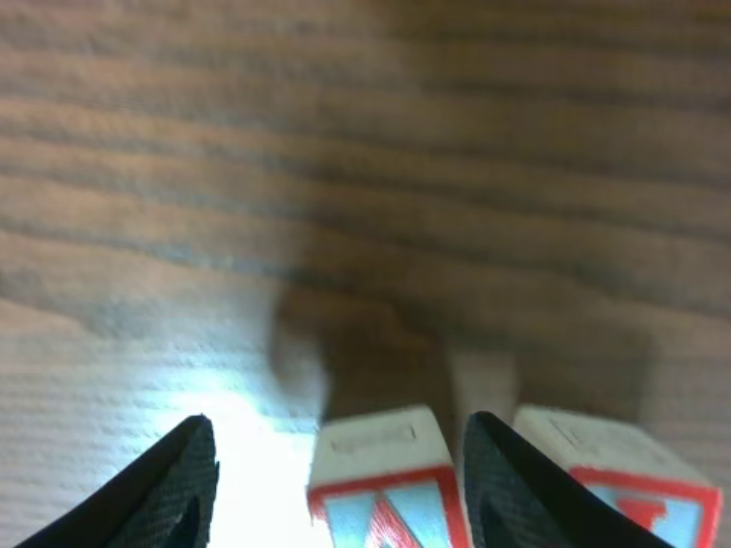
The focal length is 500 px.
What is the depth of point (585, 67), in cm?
11.6
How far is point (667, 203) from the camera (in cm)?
11.8
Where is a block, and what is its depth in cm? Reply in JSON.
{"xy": [384, 493], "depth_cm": 9.5}
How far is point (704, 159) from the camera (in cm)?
11.6
